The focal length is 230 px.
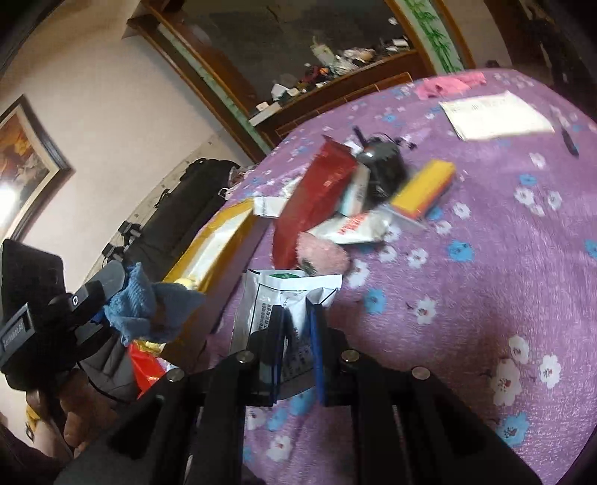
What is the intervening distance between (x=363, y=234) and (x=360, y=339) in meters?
0.092

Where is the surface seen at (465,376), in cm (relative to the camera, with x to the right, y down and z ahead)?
(10.1, 7.5, 9.4)

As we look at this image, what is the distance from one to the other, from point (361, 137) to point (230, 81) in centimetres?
163.3

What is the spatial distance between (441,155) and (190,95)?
2.127m

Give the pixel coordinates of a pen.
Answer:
(569,142)

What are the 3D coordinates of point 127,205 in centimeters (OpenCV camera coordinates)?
(-114.4, -30.6, 120.4)

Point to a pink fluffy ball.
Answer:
(323, 256)

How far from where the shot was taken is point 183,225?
1.293 m

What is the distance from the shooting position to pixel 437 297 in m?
0.143

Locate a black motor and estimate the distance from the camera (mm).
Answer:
[384,164], 218 mm

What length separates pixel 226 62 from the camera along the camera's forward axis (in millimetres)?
1221

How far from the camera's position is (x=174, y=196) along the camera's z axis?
133.6 centimetres

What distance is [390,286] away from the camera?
176 mm

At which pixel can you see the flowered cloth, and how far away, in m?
[485, 299], 0.116 m

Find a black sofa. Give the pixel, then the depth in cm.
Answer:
[179,209], 131.0 cm

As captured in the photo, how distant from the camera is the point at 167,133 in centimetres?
141.3

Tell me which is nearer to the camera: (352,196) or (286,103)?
(352,196)

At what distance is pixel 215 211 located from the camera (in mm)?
1386

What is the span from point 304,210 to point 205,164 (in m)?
1.525

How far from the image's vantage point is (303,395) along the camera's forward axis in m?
0.145

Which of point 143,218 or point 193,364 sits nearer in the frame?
point 193,364

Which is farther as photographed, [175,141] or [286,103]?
[175,141]

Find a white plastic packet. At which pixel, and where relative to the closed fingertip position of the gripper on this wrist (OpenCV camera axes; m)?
[278, 299], offset (-0.012, -0.008, 0.004)
